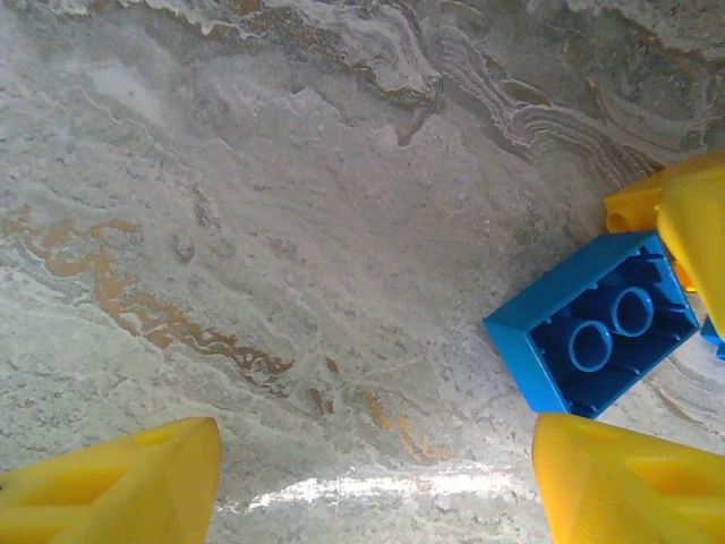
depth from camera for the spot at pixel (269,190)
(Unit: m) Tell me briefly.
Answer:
The estimated depth of the spot at pixel (269,190) from the camera is 0.112 m.
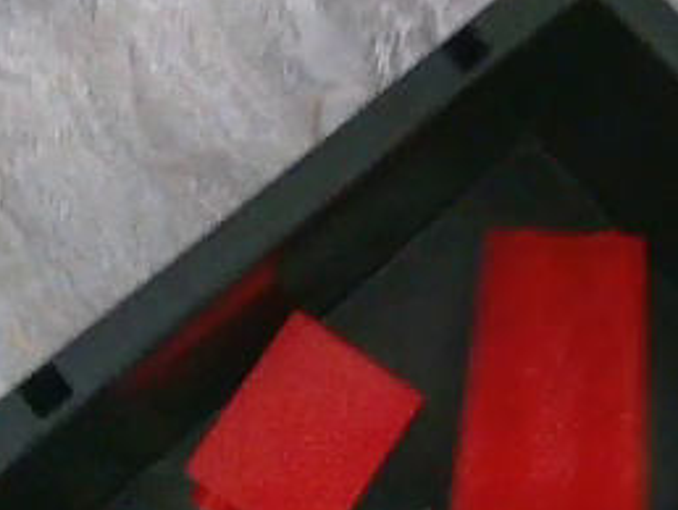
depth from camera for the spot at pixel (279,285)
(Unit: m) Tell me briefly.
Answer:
The estimated depth of the spot at pixel (279,285) from the camera is 0.198 m.
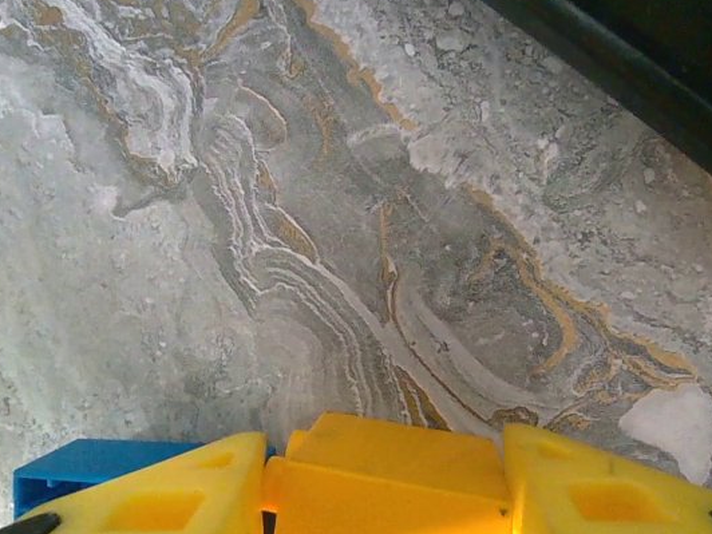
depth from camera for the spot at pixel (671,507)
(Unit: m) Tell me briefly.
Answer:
The estimated depth of the spot at pixel (671,507) from the camera is 0.065 m.
